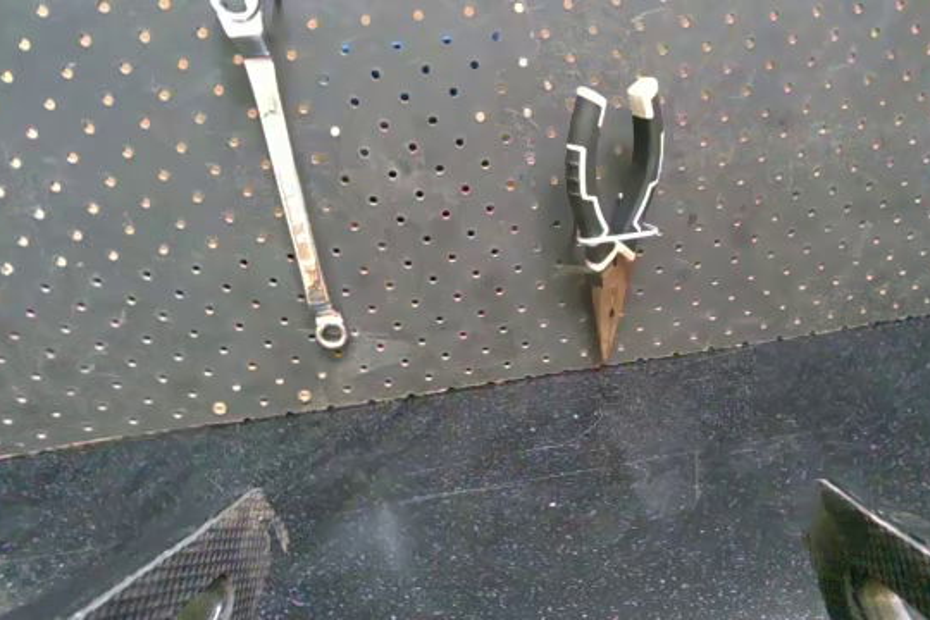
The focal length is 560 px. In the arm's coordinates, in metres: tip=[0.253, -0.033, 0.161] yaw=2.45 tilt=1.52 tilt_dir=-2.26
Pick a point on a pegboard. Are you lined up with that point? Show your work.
Pegboard: pixel (846, 157)
Spot straight below the gripper: below the picture
Gap right in the picture: about 0.180 m
Gap up in the picture: about 0.295 m
Picture right, in the arm's axes = (cos(yaw), sin(yaw)) = (cos(2.45), sin(2.45)) = (-0.770, 0.638)
Picture up, in the arm's axes = (-sin(yaw), cos(yaw)) = (-0.638, -0.770)
Move = gap right * picture right + gap up * picture up = 0.180 * (-0.770, 0.638) + 0.295 * (-0.638, -0.770) = (-0.327, -0.112) m
New position = tip + move = (0.253, -0.033) + (-0.327, -0.112) = (-0.074, -0.145) m
Distance to move = sqrt((-0.327)^2 + (-0.112)^2) = 0.346 m
Lined up (within 0.02 m)? 0.346 >= 0.02, so no
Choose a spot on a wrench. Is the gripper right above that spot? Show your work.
Wrench: pixel (286, 164)
Spot straight below the gripper: below the picture
Gap right in the picture: about -0.138 m
Gap up in the picture: about 0.214 m
Picture right, in the arm's axes = (cos(yaw), sin(yaw)) = (cos(2.45), sin(2.45)) = (-0.770, 0.638)
Picture up, in the arm's axes = (-sin(yaw), cos(yaw)) = (-0.638, -0.770)
Move = gap right * picture right + gap up * picture up = -0.138 * (-0.770, 0.638) + 0.214 * (-0.638, -0.770) = (-0.030, -0.253) m
New position = tip + move = (0.253, -0.033) + (-0.030, -0.253) = (0.223, -0.286) m
Distance to move = sqrt((-0.030)^2 + (-0.253)^2) = 0.255 m
Lined up (within 0.02 m)? 0.255 >= 0.02, so no
